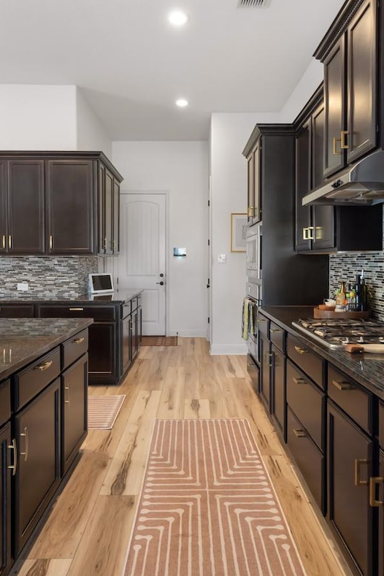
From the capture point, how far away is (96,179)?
15.1 ft

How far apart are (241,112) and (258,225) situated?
7.78 feet

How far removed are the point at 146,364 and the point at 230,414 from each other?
1.94 metres

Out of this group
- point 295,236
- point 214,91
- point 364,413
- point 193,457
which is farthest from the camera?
point 214,91

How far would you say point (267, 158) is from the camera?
12.5 ft

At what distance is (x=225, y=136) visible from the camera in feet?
18.5

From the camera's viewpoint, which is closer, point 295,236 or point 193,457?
point 193,457

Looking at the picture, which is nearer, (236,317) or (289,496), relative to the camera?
(289,496)

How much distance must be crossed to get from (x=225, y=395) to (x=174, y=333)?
3020 millimetres

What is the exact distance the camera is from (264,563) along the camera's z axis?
1.79 metres

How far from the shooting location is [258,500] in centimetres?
228

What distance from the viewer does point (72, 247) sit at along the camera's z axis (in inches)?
181

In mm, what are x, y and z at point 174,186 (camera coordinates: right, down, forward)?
(-281, -1670, 6915)

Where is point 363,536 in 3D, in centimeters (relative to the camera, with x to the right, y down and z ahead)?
(58, 84, 145)

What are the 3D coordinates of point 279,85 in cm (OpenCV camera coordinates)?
(101, -231, 477)

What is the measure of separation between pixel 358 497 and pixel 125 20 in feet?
12.1

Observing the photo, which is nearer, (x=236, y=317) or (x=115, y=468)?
(x=115, y=468)

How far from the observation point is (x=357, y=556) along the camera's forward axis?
5.00 feet

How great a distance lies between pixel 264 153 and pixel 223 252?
2.10m

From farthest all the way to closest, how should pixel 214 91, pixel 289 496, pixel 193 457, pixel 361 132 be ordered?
1. pixel 214 91
2. pixel 193 457
3. pixel 289 496
4. pixel 361 132

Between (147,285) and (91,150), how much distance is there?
7.73 ft

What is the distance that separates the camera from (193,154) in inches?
272

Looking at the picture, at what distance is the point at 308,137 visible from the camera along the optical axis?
3405 mm
